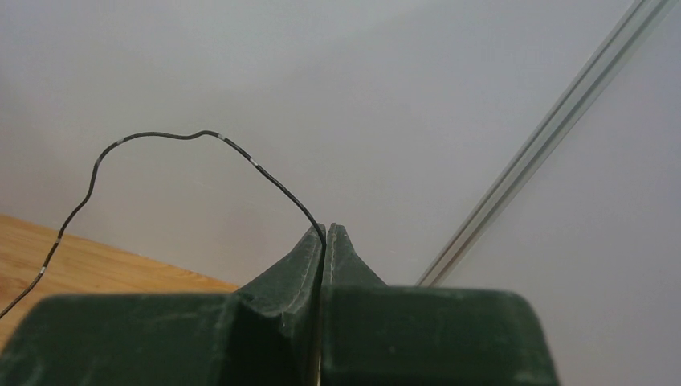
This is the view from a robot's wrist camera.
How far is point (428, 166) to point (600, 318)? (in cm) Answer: 31.7
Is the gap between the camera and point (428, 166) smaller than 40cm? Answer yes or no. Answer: no
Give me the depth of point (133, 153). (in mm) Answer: 610
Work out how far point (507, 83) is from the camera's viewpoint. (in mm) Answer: 520
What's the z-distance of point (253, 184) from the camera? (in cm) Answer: 63.5
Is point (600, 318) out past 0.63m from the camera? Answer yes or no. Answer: no
